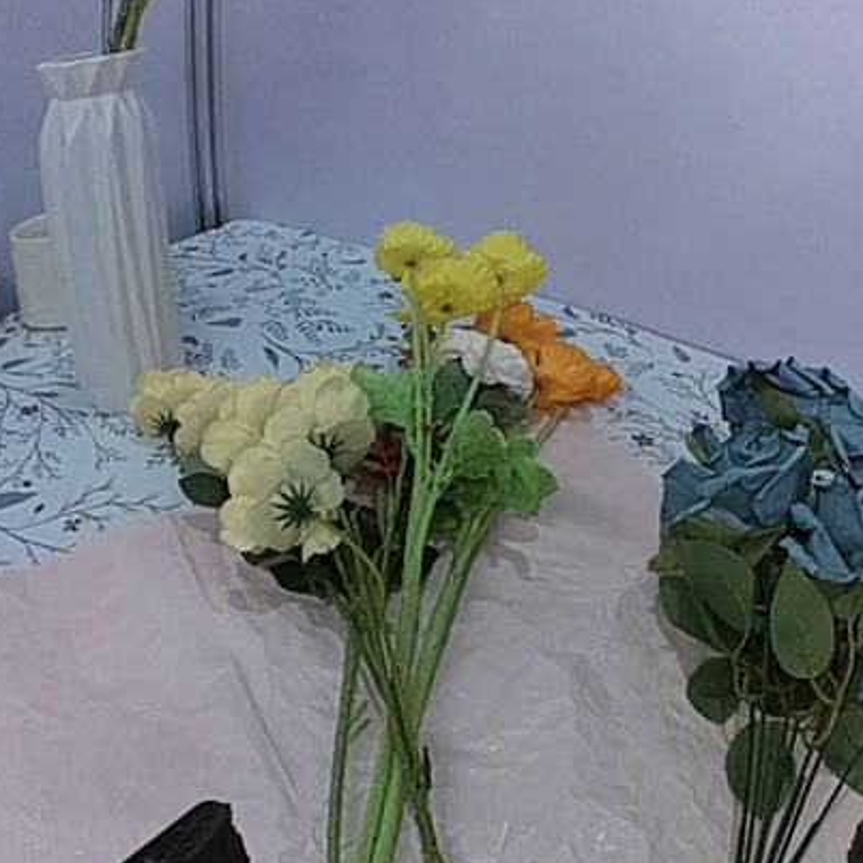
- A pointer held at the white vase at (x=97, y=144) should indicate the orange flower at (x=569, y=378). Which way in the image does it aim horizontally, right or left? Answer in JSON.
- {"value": "right"}
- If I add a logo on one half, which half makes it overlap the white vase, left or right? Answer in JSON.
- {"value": "left"}
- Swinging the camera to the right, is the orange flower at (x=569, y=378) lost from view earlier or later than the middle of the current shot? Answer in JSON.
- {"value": "later"}
